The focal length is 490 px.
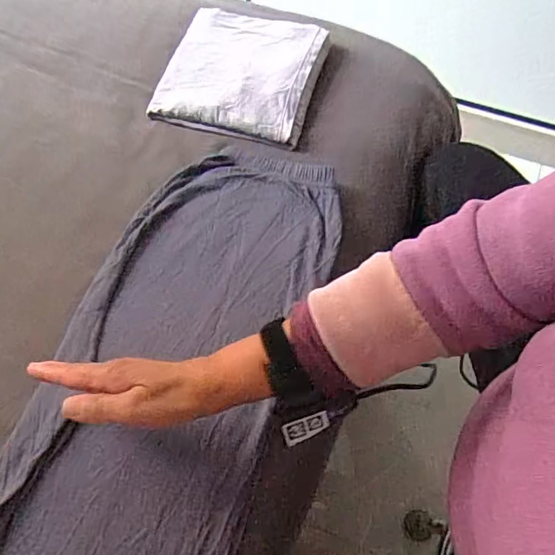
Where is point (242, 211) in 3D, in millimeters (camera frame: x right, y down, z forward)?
(-42, -76, 572)

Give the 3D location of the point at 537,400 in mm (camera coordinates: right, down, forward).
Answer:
(147, 70, 283)

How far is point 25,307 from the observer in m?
0.535

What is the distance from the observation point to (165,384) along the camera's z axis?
357 millimetres

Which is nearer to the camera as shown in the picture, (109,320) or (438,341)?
(438,341)

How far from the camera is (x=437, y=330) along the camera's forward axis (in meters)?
0.334

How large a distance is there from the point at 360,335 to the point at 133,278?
27.9 cm

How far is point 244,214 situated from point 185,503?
0.310 metres

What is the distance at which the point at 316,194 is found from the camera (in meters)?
0.573

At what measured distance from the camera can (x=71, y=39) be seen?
2.218 ft

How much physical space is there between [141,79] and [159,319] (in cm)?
35.1

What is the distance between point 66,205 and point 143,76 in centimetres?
21.9

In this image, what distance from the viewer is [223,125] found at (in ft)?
2.025

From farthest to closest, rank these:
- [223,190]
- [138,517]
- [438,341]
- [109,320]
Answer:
[223,190] > [109,320] > [138,517] > [438,341]

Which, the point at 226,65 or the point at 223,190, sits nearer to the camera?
the point at 223,190

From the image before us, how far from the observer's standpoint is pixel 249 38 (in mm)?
662

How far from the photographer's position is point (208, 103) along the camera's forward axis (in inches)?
24.47

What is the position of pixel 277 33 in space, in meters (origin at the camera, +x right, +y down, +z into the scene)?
(-0.001, -0.324, 0.669)

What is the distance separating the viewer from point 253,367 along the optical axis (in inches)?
14.33

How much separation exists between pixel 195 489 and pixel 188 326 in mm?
158

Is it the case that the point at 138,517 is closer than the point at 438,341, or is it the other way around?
the point at 438,341

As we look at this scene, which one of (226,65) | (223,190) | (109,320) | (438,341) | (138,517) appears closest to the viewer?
(438,341)

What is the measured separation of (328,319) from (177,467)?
0.705 ft
